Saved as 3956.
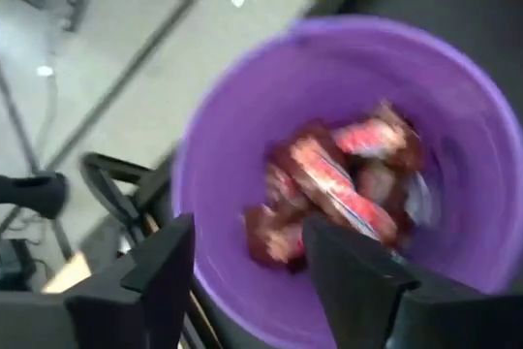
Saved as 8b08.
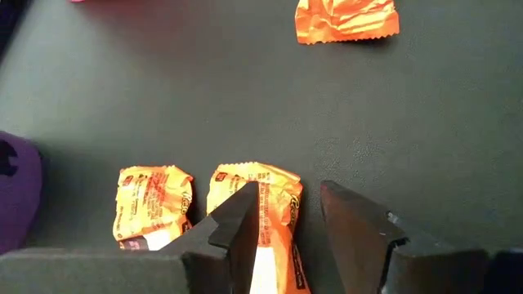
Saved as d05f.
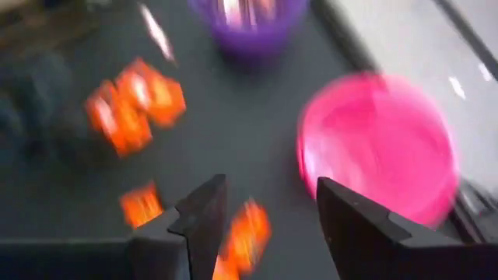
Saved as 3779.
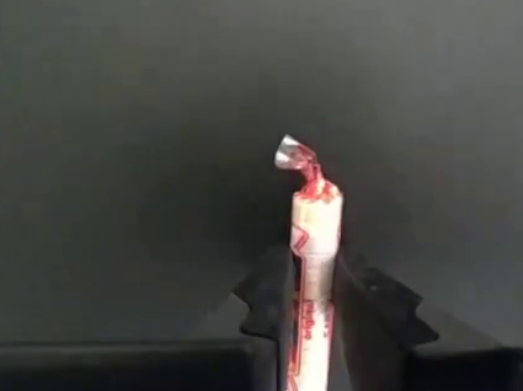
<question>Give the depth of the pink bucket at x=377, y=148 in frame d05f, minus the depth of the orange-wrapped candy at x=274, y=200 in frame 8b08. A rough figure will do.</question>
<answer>17 cm</answer>
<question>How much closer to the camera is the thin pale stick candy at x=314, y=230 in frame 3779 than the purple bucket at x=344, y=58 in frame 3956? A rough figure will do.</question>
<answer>7 cm</answer>
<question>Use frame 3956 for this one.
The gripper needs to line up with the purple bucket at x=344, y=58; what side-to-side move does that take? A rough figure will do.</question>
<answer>5 cm to the right</answer>
